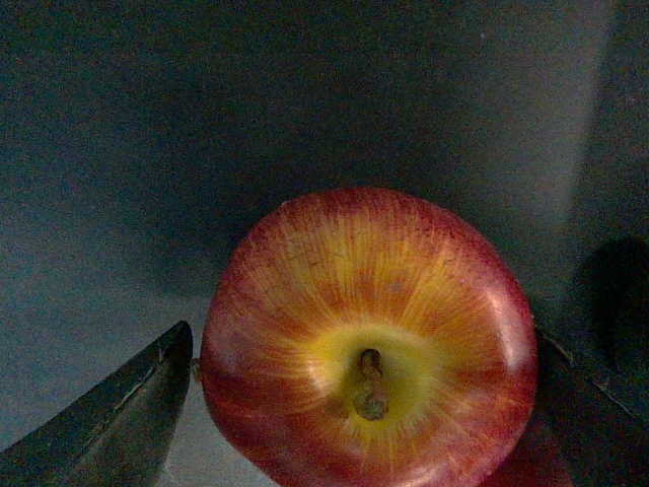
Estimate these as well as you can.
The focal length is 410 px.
If you measured straight from the point at <55, 47> to the point at <175, 67> with a ruler, what would you get in millimetres? Answer: 36
How far does the camera sit from the point at <548, 24> in millimetres? Answer: 143
I need the actual distance from the apple at <370, 345> to the point at <302, 466>, not the on-screen one. (in millimetres)
Don't guess: give "absent" if it isn't shown. Answer: 27
